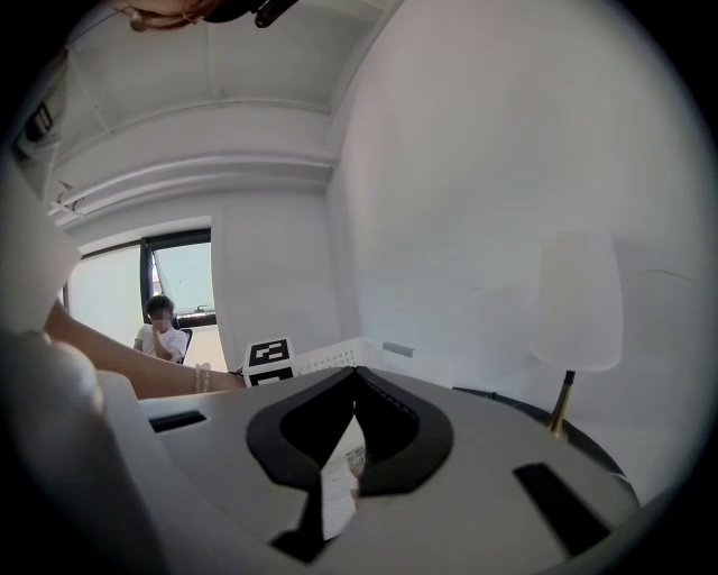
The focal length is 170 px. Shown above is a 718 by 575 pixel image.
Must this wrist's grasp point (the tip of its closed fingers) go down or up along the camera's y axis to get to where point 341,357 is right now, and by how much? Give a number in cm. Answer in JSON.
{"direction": "down", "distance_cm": 12.4}

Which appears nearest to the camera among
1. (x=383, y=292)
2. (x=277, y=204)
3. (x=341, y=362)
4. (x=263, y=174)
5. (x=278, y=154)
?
(x=341, y=362)

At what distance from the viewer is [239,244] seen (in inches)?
47.83

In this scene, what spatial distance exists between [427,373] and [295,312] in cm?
133.7

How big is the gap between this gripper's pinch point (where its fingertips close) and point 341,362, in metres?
0.320

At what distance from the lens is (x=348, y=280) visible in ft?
3.968

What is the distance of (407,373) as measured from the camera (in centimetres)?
29.8

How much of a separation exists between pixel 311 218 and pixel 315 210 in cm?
9.4

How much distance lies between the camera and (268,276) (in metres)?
1.319

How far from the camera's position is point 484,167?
0.320 meters

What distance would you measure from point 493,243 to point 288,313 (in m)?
1.440

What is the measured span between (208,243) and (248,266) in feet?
2.040

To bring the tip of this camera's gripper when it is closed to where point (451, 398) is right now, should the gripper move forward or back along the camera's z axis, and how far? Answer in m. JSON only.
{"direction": "back", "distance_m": 0.041}

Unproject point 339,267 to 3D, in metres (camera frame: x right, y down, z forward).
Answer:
(-0.168, -0.143, 1.354)

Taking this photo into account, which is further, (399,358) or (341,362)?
(341,362)

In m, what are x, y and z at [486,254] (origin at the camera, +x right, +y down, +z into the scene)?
(0.319, -0.079, 0.368)

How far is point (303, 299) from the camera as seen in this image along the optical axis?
1442 millimetres

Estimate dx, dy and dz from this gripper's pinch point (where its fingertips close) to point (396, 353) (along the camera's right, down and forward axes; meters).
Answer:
(0.081, 0.084, 0.219)

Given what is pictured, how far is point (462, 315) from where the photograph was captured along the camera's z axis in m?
0.449

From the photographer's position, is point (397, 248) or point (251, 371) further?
point (397, 248)

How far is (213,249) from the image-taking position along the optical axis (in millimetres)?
1121

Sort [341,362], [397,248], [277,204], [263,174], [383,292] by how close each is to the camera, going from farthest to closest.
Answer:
[277,204] → [263,174] → [383,292] → [397,248] → [341,362]

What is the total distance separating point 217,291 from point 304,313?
763 mm

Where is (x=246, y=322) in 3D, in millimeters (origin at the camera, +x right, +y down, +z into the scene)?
(-938, 308, 1227)

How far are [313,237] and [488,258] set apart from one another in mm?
1404

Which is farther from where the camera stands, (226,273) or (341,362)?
(226,273)

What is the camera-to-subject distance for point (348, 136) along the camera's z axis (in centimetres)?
93.1
